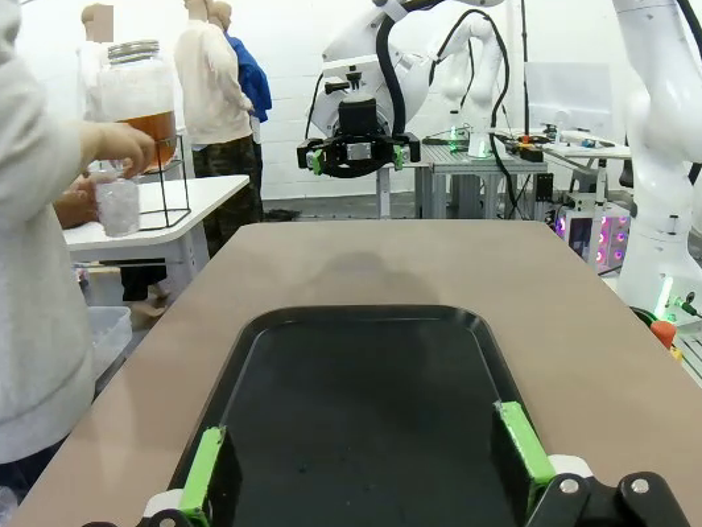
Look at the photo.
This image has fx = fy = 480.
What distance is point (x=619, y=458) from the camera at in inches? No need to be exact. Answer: The camera sees point (x=619, y=458) at a depth of 12 in.
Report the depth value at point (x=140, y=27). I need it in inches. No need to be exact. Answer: Looking through the camera, point (x=140, y=27) is about 141 in away.
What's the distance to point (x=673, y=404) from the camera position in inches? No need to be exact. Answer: Looking through the camera, point (x=673, y=404) is about 14 in away.
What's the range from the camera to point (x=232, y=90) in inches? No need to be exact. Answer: The camera is separated from point (x=232, y=90) by 83 in.
